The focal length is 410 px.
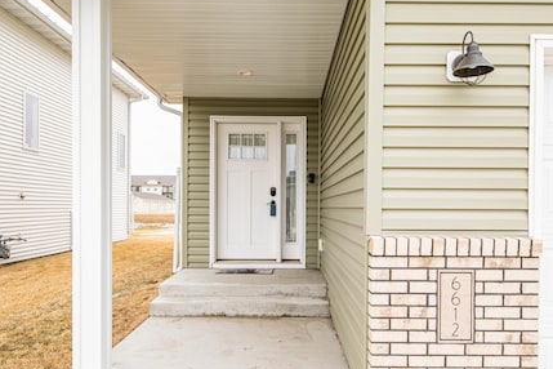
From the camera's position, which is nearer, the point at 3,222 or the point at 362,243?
the point at 362,243

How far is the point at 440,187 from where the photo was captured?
205 centimetres

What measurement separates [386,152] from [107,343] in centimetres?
199

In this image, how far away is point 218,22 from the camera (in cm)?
311

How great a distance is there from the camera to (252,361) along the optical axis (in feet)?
9.23

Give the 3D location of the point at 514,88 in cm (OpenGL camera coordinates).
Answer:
(119, 48, -207)

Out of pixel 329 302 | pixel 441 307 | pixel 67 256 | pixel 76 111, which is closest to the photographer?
pixel 441 307

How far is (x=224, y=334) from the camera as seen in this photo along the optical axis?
11.2ft

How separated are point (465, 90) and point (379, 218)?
2.54 feet

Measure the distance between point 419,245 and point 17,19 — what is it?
8.23 metres

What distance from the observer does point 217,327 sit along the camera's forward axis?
3621 millimetres

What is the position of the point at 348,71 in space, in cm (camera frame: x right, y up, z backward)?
(50, 78, -286)

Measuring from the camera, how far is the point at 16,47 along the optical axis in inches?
287

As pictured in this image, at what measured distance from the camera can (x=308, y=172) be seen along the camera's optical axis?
5357 mm

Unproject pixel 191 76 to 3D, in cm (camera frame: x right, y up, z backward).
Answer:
(-94, 119, -450)

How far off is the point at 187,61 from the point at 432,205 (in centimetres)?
287

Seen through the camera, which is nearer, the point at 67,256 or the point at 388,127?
the point at 388,127

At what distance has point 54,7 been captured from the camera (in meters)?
2.85

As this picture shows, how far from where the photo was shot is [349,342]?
105 inches

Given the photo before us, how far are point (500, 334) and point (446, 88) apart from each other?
1229mm

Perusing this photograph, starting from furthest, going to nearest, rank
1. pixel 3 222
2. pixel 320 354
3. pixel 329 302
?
1. pixel 3 222
2. pixel 329 302
3. pixel 320 354

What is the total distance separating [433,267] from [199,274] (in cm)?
332

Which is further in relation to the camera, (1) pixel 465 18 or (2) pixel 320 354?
(2) pixel 320 354
